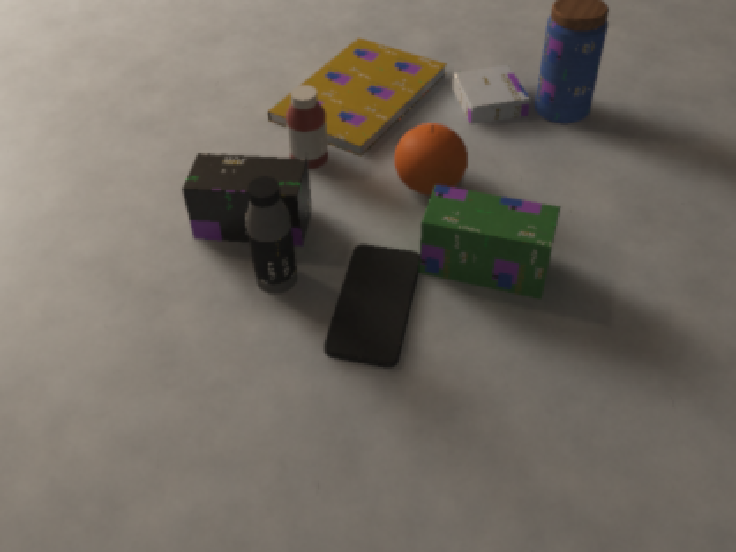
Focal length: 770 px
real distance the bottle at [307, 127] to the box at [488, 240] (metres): 0.27
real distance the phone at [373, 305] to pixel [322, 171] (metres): 0.23
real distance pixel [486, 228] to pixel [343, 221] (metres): 0.18
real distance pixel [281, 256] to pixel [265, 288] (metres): 0.05
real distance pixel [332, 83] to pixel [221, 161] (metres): 0.27
